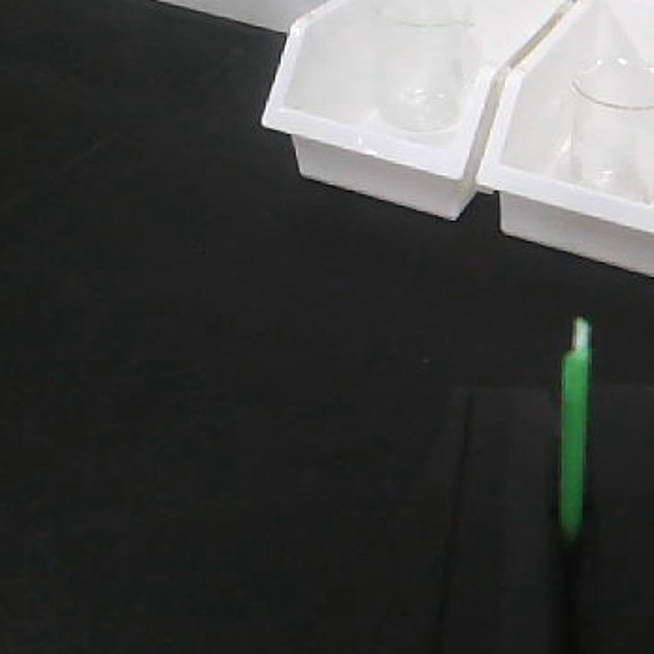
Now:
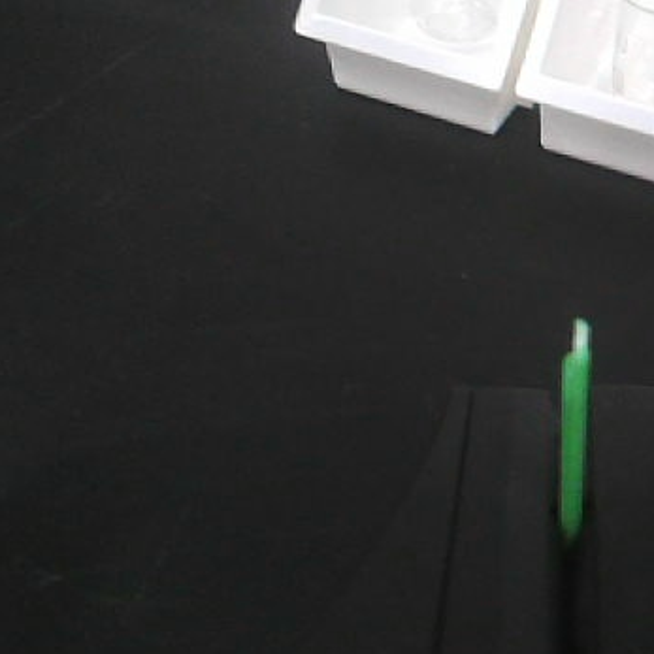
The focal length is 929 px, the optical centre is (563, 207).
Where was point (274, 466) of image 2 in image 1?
[235, 554]
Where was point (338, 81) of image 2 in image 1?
[303, 172]
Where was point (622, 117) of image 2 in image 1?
[580, 204]
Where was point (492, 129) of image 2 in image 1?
[453, 215]
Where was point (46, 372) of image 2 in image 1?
[6, 463]
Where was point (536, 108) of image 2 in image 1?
[495, 195]
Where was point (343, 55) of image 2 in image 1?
[309, 147]
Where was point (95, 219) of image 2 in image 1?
[58, 309]
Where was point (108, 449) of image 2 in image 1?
[68, 540]
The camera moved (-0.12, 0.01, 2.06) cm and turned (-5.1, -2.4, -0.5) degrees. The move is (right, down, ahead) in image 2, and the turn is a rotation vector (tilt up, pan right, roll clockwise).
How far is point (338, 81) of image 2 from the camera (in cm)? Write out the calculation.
In image 1: (303, 172)
Lens distortion: small
Corrected for the turn = (303, 172) rotated by (5.1, 2.4, 0.5) degrees = (343, 87)
Disparity in y = 87 − 81 = 6 px, too small to triangulate
Estimated depth ≈ 67.6 cm
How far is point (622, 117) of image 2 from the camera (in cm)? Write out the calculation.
In image 1: (580, 204)
Lens distortion: small
Corrected for the turn = (580, 204) rotated by (5.1, 2.4, 0.5) degrees = (620, 121)
Disparity in y = 121 − 117 = 4 px, too small to triangulate
Estimated depth ≈ 57.7 cm
